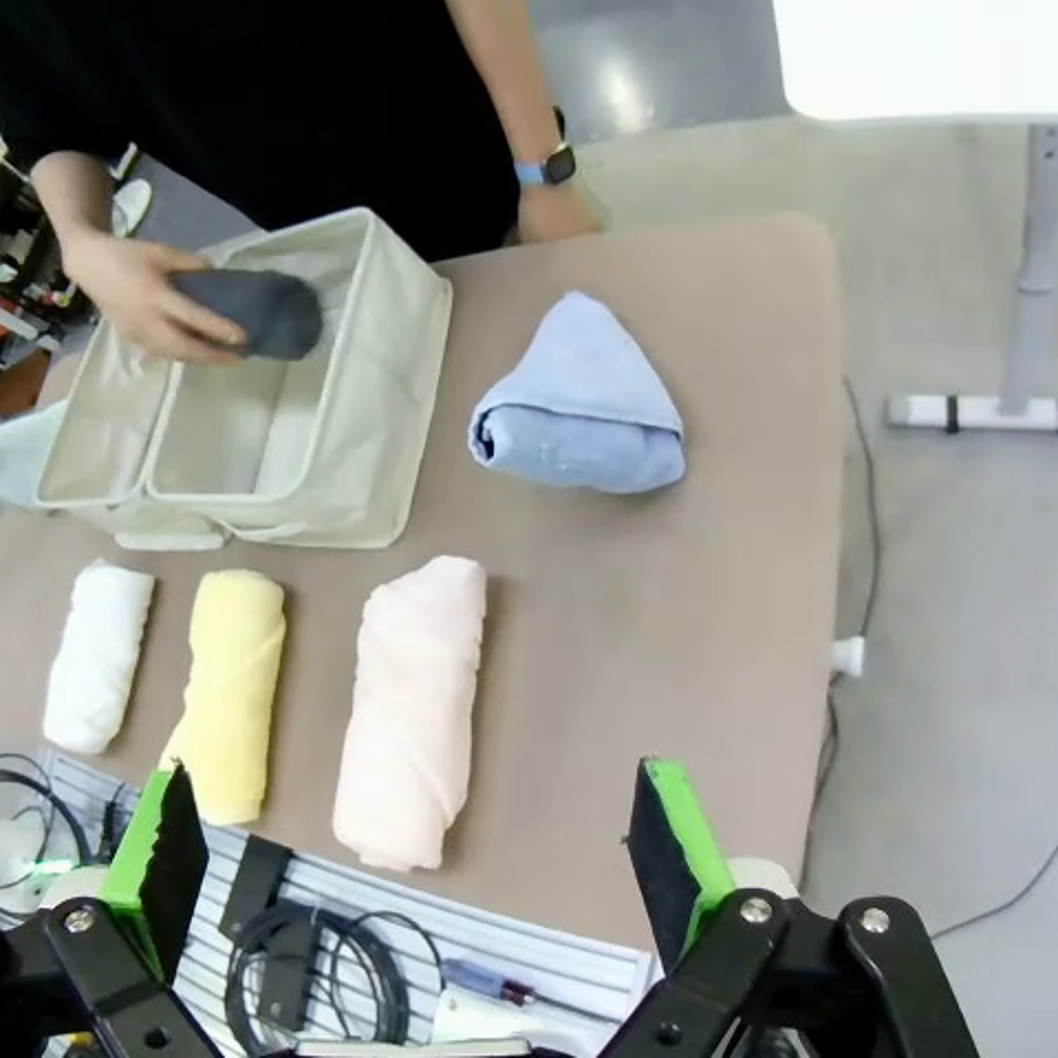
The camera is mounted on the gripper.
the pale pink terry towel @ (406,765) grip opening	9 cm
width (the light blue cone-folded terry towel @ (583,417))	14 cm
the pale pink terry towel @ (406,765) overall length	23 cm
